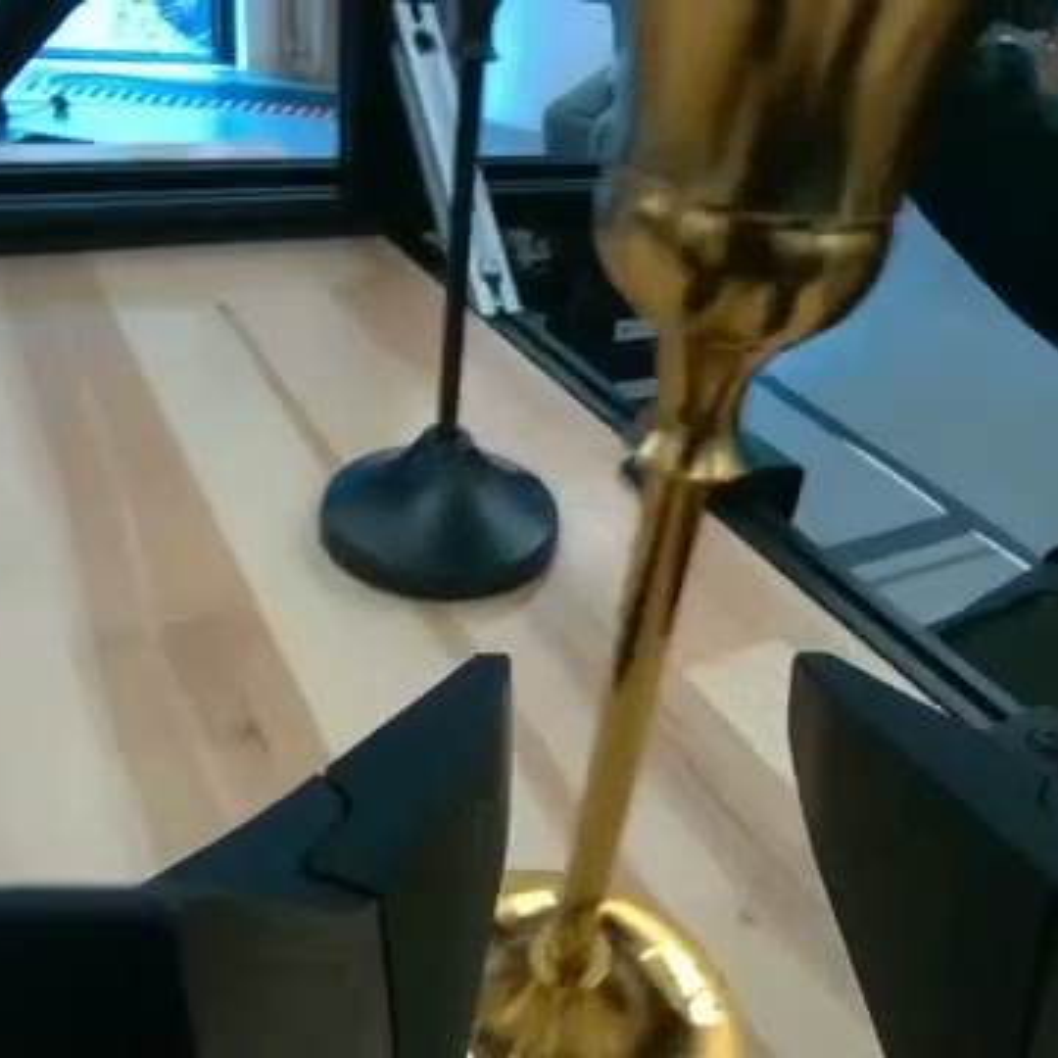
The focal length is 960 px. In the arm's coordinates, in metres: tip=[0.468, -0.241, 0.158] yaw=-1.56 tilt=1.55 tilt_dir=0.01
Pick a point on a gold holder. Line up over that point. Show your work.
Gold holder: at (750, 195)
Spot straight below the gripper: (658, 707)
Gap right in the image: about 0.001 m
Gap up in the image: about -0.021 m (as if seen from straight overhead; perspective puts the point's pixel above the landing spot)
Image right, in the arm's axes = (cos(yaw), sin(yaw)) = (cos(-1.56), sin(-1.56)) = (0.011, -1.000)
Image up, in the arm's axes = (-sin(yaw), cos(yaw)) = (1.000, 0.011)
Move = gap right * image right + gap up * image up = 0.001 * (0.011, -1.000) + (-0.021) * (1.000, 0.011) = (-0.021, -0.001) m
Goal = tip + move = (0.468, -0.241) + (-0.021, -0.001) = (0.447, -0.242) m
Distance to move = sqrt((-0.021)^2 + (-0.001)^2) = 0.021 m
Already lined up (within 0.02 m)? 0.021 >= 0.02, so no
